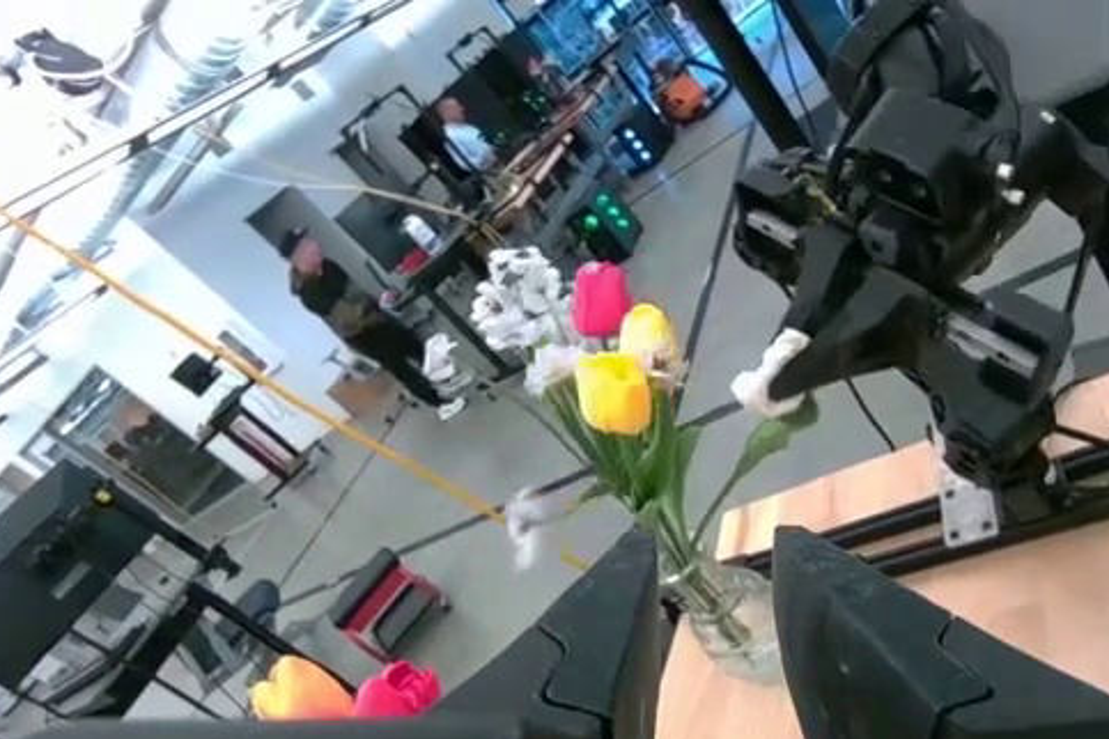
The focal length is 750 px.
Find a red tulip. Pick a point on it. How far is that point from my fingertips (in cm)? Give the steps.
Where the fingertips would meet: pixel (708, 550), depth ≈ 11.0 cm
Red tulip: pixel (600, 285), depth ≈ 40.6 cm
Ahead = object depth - fingertip depth = 40.6 - 11.0 = 29.6 cm
Right of the fingertips ≈ -3.2 cm
Down from the fingertips ≈ -9.3 cm
Distance = sqrt(ahead^2 + right^2 + down^2) = sqrt(29.6^2 + (-3.2)^2 + (-9.3)^2) = 31.2 cm
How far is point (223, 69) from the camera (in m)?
4.37
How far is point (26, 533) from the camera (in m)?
2.08
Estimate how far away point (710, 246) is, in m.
4.19
